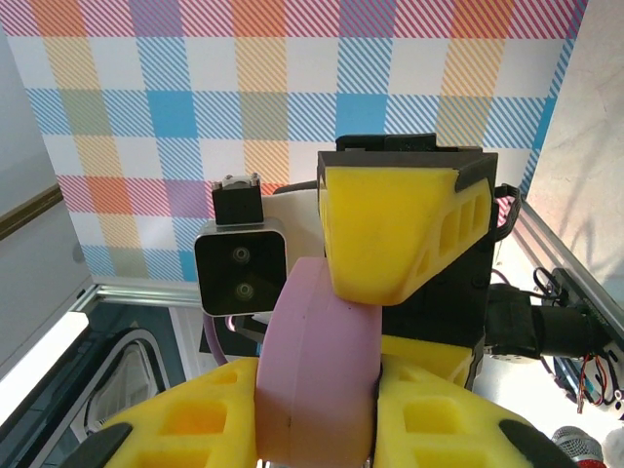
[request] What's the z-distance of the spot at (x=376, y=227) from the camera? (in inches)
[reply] 3.4 in.
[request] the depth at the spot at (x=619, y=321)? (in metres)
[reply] 0.422 m.
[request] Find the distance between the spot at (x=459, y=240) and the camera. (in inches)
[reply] 3.9 in.
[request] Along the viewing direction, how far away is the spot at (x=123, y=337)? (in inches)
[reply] 130.1 in.
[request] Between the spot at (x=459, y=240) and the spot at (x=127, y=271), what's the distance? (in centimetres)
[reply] 95.9 cm.
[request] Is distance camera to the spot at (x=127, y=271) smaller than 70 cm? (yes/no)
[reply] No.
